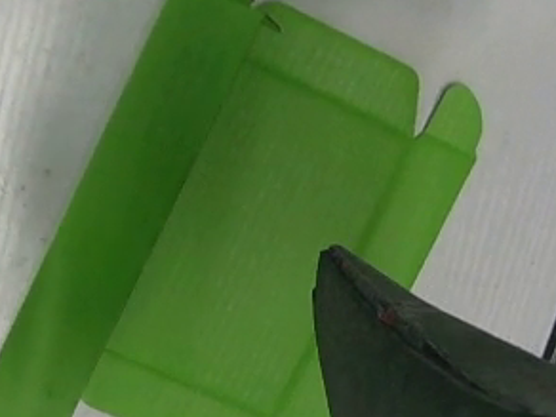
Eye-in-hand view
How far off is point column 513, row 46 from whoever took this picture?
(A) 28.2 centimetres
(B) 6.3 centimetres
(C) 13.4 centimetres
-> A
Please determine whether point column 516, row 39 is closer to the camera than point column 98, row 320.
(A) No
(B) Yes
-> A
Please tell me the depth of point column 410, row 119 as seen from the camera.
(A) 27.6 centimetres
(B) 85.8 centimetres
(C) 48.7 centimetres
(D) 151.2 centimetres
-> A
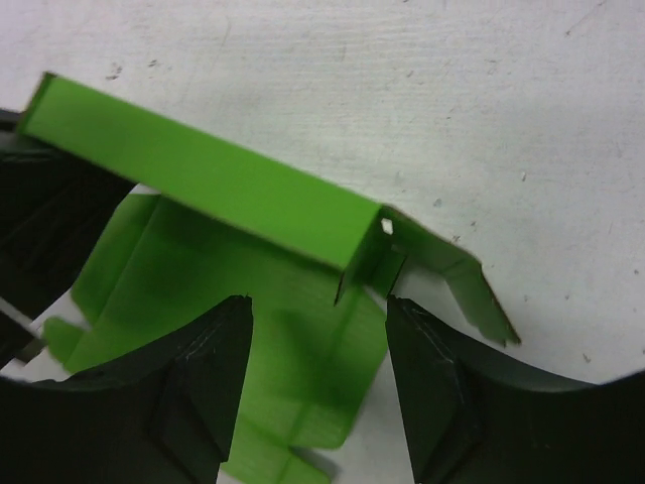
How far off is point column 461, row 365 from whoever took this picture?
(A) 4.9 centimetres
(B) 8.2 centimetres
(C) 1.7 centimetres
(D) 2.9 centimetres
-> B
Please tell me the depth of point column 573, row 54 as seen from the camera.
(A) 25.8 centimetres
(B) 17.4 centimetres
-> B
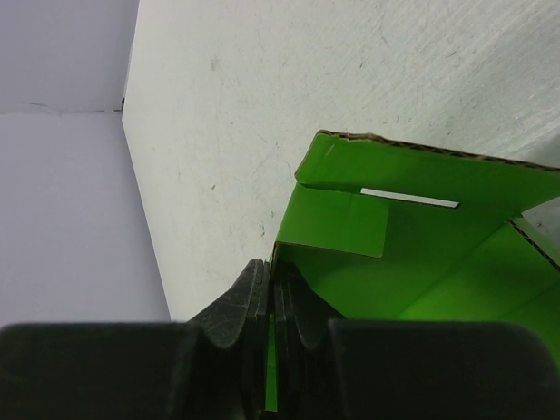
How far off is point column 61, row 56 from whoever took this picture?
(A) 63.6 centimetres
(B) 318.8 centimetres
(C) 186.2 centimetres
(D) 108.8 centimetres
-> A
Please tell me the depth of point column 382, row 35 as seen from the camera.
(A) 17.8 centimetres
(B) 9.0 centimetres
-> A
